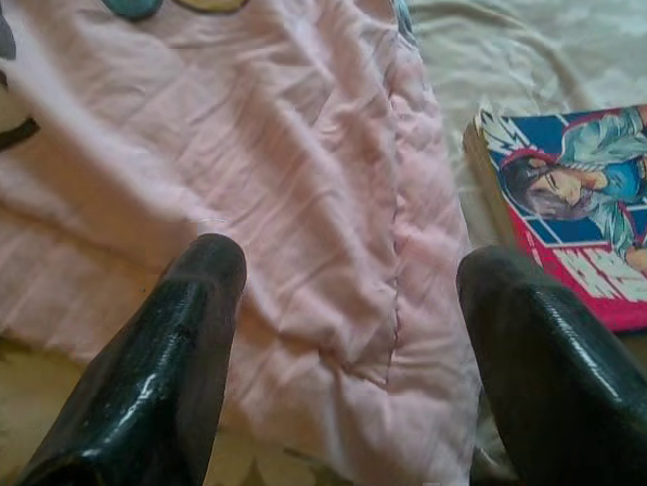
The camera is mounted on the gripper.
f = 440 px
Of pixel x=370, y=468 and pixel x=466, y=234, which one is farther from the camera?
pixel x=466, y=234
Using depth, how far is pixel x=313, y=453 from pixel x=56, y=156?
18.7 cm
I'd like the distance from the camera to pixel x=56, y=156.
20.9 cm
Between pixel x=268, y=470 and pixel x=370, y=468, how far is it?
5.5 cm
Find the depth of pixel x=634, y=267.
24.8 cm
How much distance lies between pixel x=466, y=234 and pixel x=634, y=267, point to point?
10.1 cm
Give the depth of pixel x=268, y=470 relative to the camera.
21.5 cm
